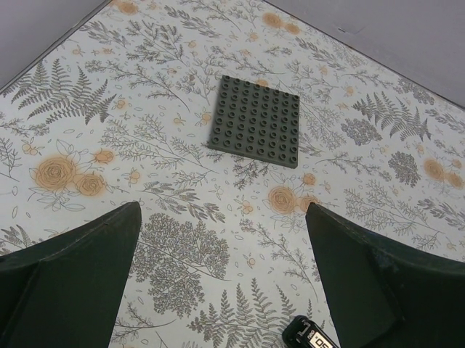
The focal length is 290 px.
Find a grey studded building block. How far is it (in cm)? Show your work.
Location: (256, 123)
Edges: (216, 111), (298, 131)
Size in the image = sqrt((298 - 216)**2 + (131 - 111)**2) = 84 px
True size ~ 12.4 cm
Distance = focal length * true size / size in the image = 290 * 12.4 / 84 = 42.8 cm
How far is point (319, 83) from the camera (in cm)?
48.7
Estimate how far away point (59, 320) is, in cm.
7.8
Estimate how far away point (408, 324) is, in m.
0.069
